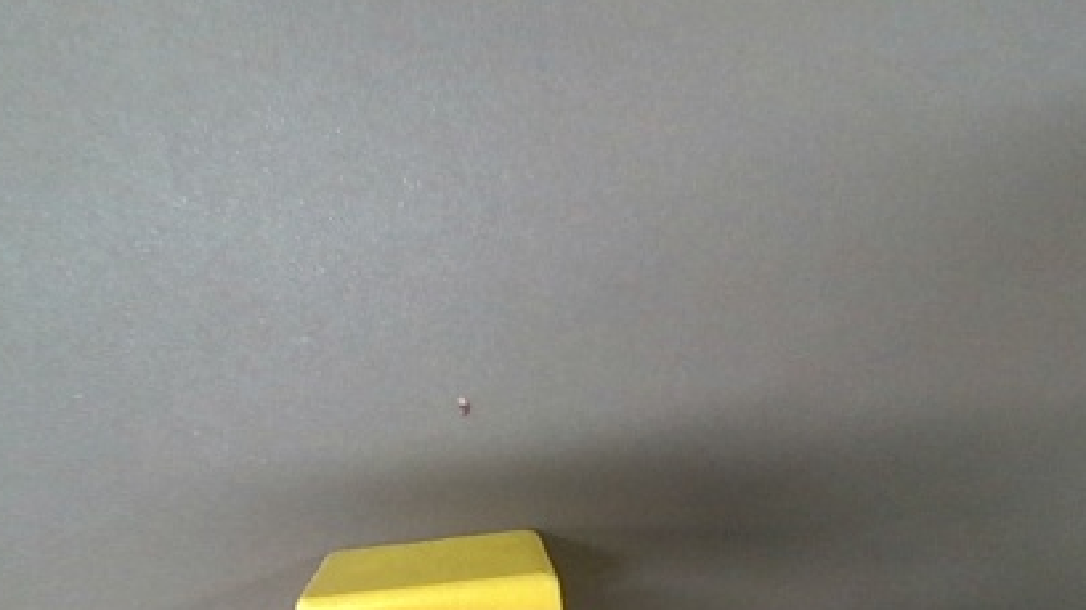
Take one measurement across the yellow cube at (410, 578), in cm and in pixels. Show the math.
Physical size: about 5.0 cm
Edge pixels: (308, 581), (555, 576)
Size in the image = sqrt((555 - 308)^2 + (581 - 576)^2) = 247 px
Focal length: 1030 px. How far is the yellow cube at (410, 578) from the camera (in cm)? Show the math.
Depth = focal length * physical size / size in the image = 1030 * 5.0 / 247 = 20.9 cm
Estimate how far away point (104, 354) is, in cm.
23.1
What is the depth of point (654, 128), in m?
0.229
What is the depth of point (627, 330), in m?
0.233
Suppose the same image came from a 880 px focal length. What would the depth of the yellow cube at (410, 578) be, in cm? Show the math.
Depth = focal length * physical size / size in the image = 880 * 5.0 / 247 = 17.8 cm
